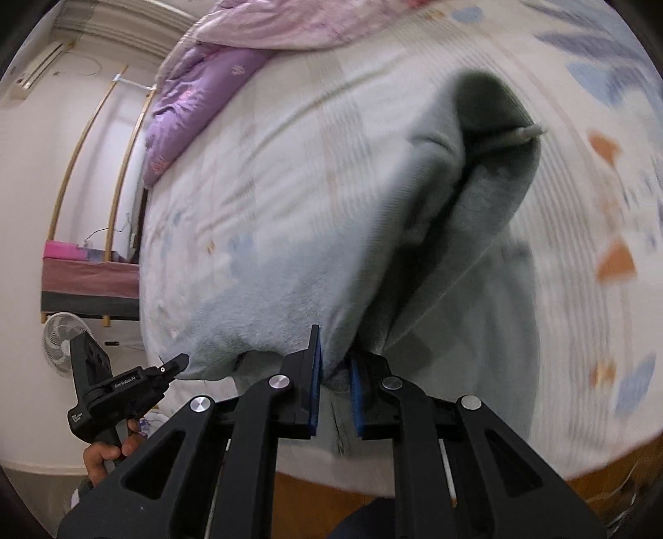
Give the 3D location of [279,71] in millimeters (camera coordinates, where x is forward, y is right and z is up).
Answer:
(454, -133, 470)

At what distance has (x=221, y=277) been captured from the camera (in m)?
0.471

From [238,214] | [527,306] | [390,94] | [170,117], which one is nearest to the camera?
[527,306]

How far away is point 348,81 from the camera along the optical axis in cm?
35.5

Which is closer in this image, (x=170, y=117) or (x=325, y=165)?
(x=325, y=165)

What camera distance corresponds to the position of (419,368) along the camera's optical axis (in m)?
0.246

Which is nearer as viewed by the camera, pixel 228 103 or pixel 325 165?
pixel 325 165

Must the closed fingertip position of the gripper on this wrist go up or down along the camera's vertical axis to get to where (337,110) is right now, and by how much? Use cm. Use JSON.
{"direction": "up", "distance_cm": 30.1}

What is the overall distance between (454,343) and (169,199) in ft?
2.852

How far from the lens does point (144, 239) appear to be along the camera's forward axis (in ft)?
2.640

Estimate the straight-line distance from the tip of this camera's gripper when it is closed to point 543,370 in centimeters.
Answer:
22.9

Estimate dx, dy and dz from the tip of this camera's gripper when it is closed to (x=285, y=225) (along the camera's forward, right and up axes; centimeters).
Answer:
(26.2, -8.1, 10.8)

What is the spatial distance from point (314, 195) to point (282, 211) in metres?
0.066

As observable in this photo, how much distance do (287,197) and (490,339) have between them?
13.81 inches

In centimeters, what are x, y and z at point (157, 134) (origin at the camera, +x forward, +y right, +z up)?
(69.9, -69.0, 52.7)

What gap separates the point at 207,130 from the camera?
60.6 cm

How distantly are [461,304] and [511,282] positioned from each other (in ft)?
0.192

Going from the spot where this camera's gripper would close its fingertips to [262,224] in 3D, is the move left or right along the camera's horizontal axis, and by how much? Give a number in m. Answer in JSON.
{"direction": "left", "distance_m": 0.127}

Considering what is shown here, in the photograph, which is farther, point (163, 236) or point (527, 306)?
point (163, 236)

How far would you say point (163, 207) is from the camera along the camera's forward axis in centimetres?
71.2

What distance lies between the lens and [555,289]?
7.45 inches

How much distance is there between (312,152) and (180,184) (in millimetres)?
530

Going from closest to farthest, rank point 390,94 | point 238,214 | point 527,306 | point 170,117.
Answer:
point 527,306 < point 390,94 < point 238,214 < point 170,117

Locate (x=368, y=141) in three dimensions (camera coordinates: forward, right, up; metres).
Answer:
(0.327, 0.045, 0.183)

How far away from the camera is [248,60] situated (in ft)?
1.511

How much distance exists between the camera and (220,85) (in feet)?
1.667

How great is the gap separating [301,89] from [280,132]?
0.105m
